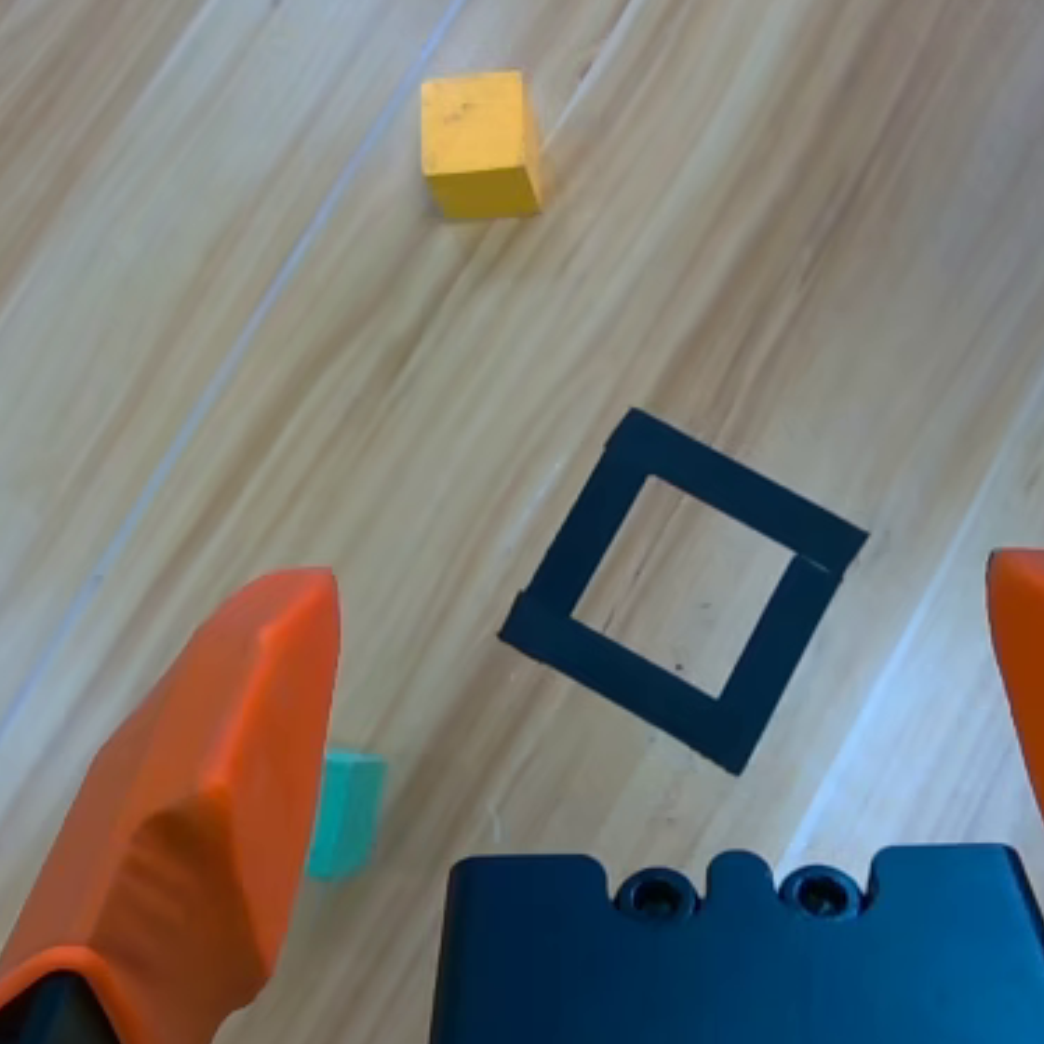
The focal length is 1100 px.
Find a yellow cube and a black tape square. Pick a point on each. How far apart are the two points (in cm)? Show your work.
Yellow cube: pixel (478, 146), depth ≈ 40.8 cm
Black tape square: pixel (573, 534), depth ≈ 42.0 cm
Gap across the image ≈ 14.9 cm
Depth gap = 42.0 - 40.8 = 1.2 cm
Straight-line distance = sqrt(gap across the image^2 + depth gap^2) = sqrt(14.9^2 + 1.2^2) = 14.9 cm
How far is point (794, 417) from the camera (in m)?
0.418
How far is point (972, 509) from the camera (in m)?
0.405
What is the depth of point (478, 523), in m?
0.424
